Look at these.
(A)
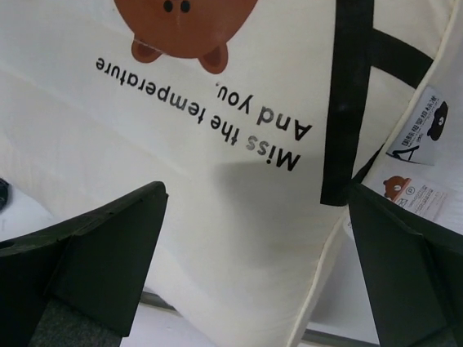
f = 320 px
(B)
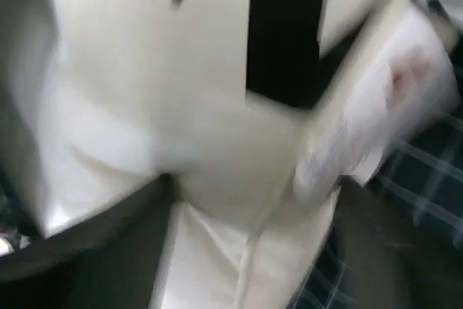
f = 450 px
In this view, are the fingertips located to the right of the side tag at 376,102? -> no
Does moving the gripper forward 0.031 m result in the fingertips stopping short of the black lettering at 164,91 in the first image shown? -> yes
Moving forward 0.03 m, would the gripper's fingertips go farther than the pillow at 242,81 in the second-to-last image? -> no
